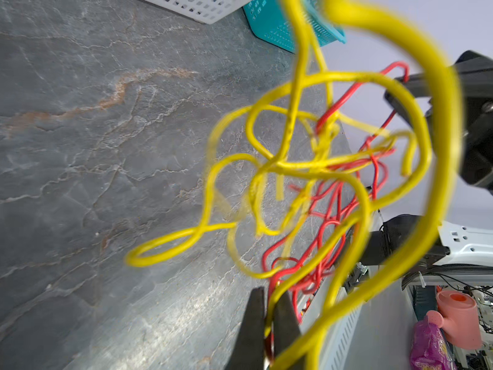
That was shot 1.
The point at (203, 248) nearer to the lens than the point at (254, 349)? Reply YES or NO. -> NO
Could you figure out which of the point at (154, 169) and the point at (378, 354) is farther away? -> the point at (378, 354)
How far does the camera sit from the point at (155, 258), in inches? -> 6.8 inches
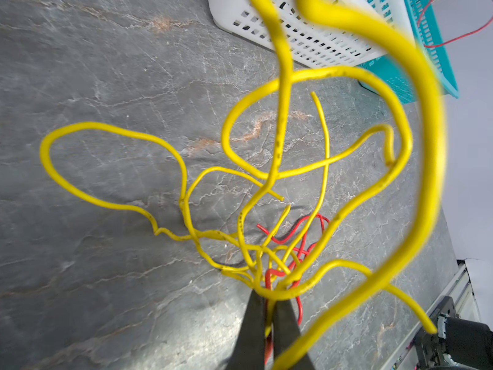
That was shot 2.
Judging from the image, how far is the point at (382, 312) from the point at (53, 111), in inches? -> 15.0 inches
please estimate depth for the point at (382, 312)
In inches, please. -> 10.5 inches
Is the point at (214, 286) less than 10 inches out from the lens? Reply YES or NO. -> YES
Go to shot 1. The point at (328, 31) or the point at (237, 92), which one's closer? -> the point at (237, 92)
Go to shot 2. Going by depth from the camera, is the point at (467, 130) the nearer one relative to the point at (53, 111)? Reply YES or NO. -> NO
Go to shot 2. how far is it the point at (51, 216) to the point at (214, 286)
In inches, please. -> 4.1 inches
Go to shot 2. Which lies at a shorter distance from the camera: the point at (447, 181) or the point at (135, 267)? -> the point at (135, 267)
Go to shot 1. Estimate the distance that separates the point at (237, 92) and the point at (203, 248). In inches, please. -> 8.2 inches
